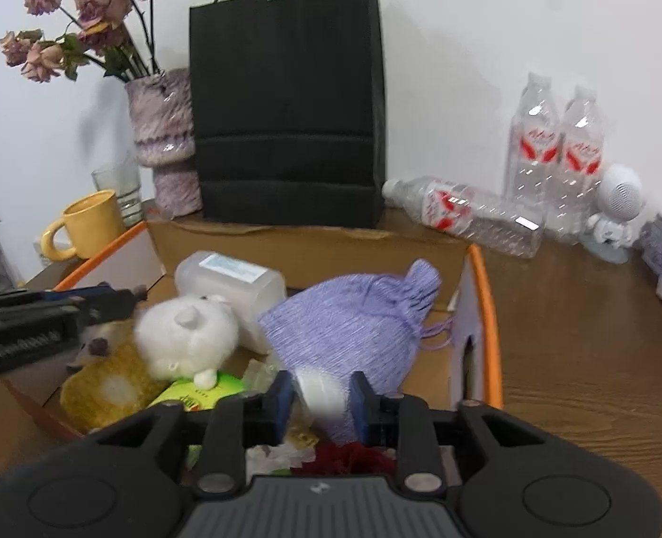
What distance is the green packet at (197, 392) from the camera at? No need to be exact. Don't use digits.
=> twenty centimetres
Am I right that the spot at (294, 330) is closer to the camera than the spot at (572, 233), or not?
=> yes
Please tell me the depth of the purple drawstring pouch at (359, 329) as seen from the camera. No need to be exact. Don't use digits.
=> twenty-one centimetres
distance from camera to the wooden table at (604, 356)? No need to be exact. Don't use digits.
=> twenty-four centimetres
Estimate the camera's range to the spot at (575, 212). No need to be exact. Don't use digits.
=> forty centimetres
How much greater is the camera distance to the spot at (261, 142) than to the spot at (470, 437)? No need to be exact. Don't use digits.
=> thirty-five centimetres
